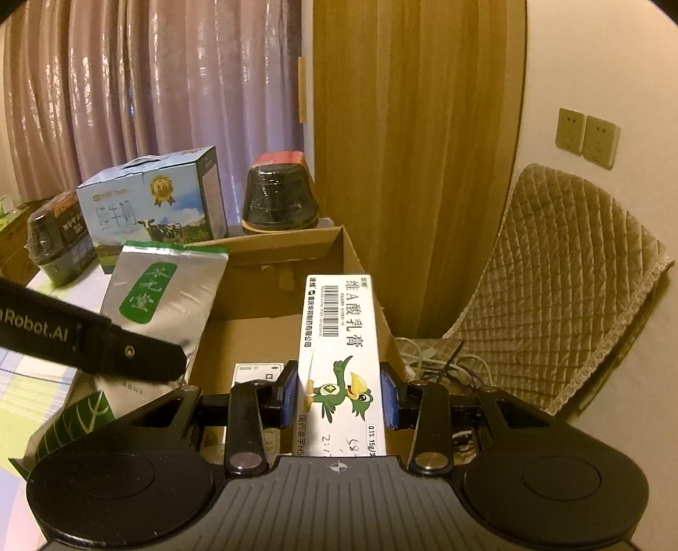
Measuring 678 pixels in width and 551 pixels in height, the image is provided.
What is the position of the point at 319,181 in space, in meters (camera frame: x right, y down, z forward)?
(-0.042, -0.243, 0.666)

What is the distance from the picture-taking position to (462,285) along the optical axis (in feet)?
2.947

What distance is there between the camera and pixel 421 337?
100.3 centimetres

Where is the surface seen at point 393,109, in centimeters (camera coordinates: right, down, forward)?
(11.7, -38.5, 58.3)

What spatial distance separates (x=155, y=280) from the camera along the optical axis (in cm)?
16.5

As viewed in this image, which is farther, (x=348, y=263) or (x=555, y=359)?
(x=555, y=359)

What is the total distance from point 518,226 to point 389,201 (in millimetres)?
306

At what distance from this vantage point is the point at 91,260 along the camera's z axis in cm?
57.9

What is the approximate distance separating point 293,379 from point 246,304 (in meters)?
0.323

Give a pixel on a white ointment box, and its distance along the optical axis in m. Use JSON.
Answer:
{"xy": [339, 335], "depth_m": 0.146}

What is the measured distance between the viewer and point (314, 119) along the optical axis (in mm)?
583

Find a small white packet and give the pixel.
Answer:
[256, 372]

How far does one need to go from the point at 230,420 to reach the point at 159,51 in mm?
1627

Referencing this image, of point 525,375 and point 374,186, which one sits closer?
point 525,375

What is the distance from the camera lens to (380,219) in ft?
2.429

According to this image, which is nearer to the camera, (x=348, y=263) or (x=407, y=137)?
(x=348, y=263)

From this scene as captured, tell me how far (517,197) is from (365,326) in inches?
25.21

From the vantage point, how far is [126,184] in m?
0.442

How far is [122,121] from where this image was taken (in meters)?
1.072
